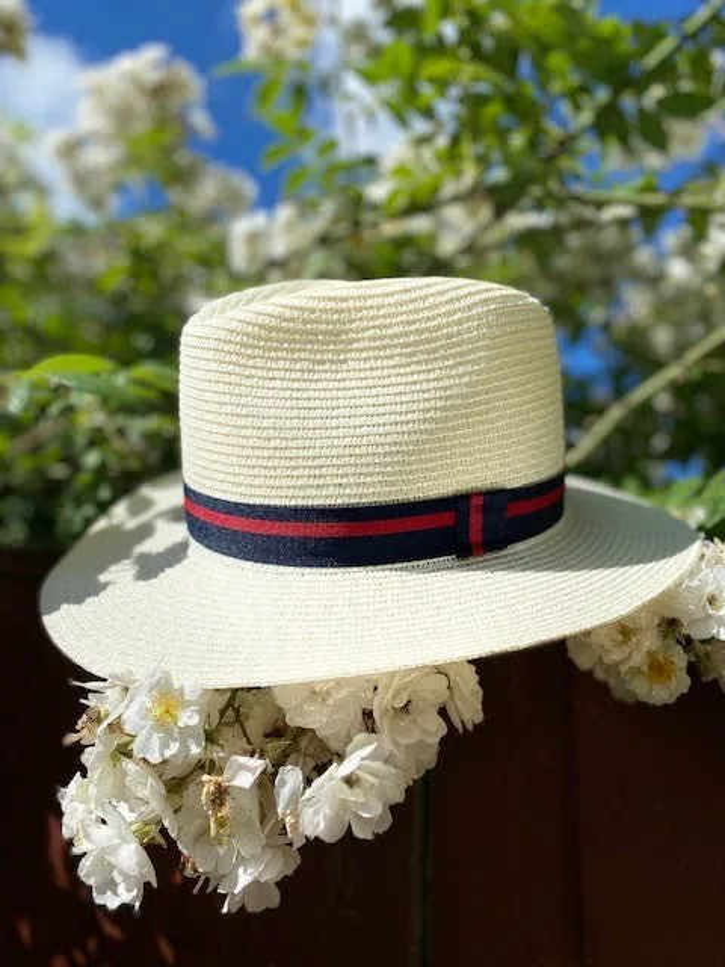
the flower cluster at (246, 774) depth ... 656mm
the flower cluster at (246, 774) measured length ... 186mm
